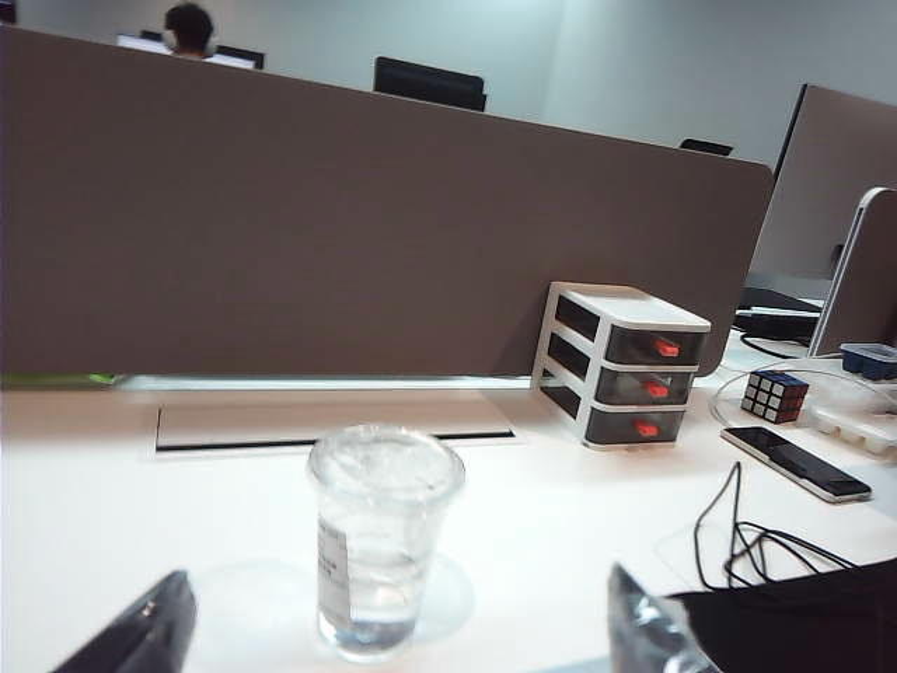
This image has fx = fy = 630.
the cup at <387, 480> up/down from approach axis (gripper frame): Down 17.2 centimetres
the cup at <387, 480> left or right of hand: Left
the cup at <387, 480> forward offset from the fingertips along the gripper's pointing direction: 21.8 centimetres
